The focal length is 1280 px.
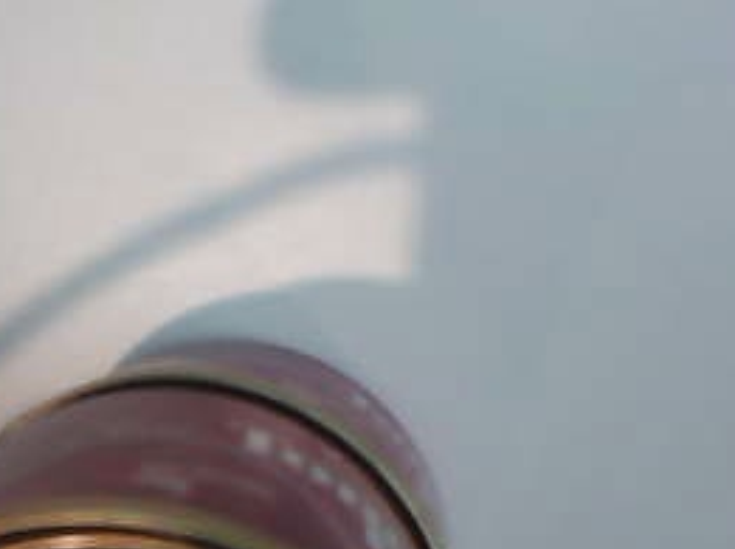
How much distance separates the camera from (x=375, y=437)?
0.487 feet

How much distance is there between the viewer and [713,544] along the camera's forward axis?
6.24 inches

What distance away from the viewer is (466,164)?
15.6cm

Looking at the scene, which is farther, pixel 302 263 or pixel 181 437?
pixel 302 263

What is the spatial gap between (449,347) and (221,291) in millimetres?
29

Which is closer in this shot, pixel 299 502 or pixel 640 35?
pixel 299 502

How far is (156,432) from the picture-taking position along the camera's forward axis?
0.354ft

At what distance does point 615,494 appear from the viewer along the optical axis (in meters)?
0.158

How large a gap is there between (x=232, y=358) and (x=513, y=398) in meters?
0.034

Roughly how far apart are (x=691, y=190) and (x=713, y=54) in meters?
0.016

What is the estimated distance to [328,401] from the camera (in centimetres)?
14.8

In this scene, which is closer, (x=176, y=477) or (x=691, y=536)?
(x=176, y=477)

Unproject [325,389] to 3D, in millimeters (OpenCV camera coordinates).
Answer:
(-5, 14, 151)

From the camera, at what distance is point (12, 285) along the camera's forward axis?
0.160m

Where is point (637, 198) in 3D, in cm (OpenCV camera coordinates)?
(3.2, -0.9, 15.6)

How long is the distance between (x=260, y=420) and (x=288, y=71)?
0.181 ft

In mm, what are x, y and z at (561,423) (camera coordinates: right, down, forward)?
(23, 18, 158)

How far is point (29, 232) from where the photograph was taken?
15.9 centimetres

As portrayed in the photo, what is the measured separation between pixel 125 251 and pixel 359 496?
0.057 m

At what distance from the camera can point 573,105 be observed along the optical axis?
15.5cm
